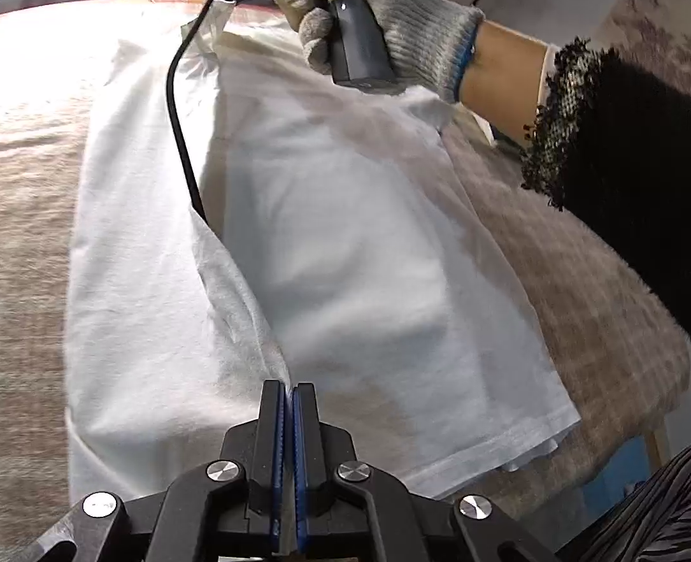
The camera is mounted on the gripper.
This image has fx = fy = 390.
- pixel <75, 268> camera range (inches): 6
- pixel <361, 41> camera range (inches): 8
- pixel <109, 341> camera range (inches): 6
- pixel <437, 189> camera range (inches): 13
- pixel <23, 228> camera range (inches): 7
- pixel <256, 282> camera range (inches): 8
